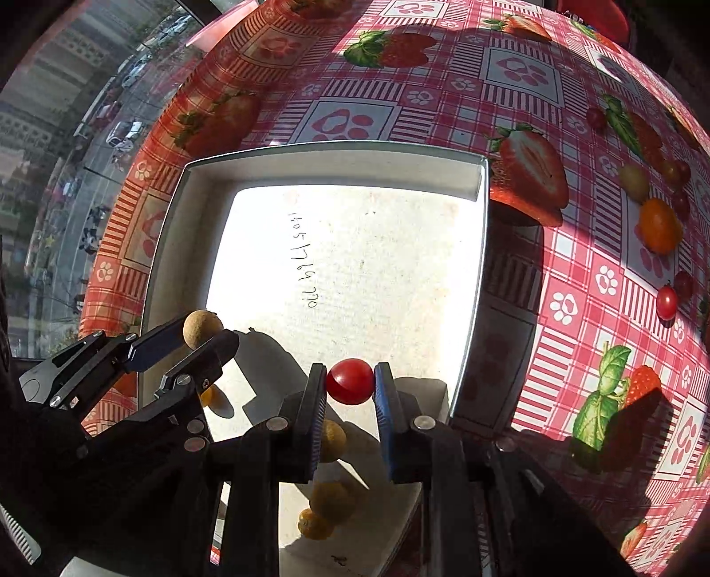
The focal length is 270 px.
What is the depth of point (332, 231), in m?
0.159
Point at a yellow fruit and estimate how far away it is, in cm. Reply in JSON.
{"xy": [333, 439], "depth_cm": 12.8}
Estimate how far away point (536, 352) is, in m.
0.123
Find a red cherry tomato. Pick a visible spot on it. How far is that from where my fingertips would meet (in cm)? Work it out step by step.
Where the fingertips would meet: pixel (350, 378), depth ≈ 12.9 cm
Red cherry tomato: pixel (351, 379), depth ≈ 11.5 cm
Ahead = object depth - fingertip depth = 11.5 - 12.9 = -1.4 cm
Right of the fingertips ≈ 0.0 cm
Down from the fingertips ≈ -0.3 cm
Straight-line distance = √(ahead² + right² + down²) = √((-1.4)² + 0.0² + (-0.3)²) = 1.4 cm
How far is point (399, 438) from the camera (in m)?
0.075
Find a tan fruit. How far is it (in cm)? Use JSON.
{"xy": [331, 499], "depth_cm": 12.6}
